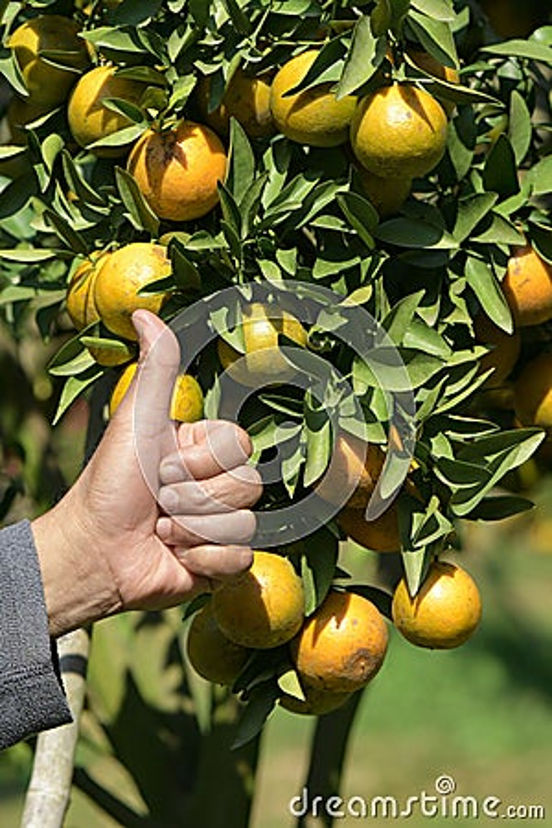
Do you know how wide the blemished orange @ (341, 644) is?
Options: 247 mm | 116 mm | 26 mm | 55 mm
55 mm
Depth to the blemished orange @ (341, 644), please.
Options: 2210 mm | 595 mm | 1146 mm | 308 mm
1146 mm
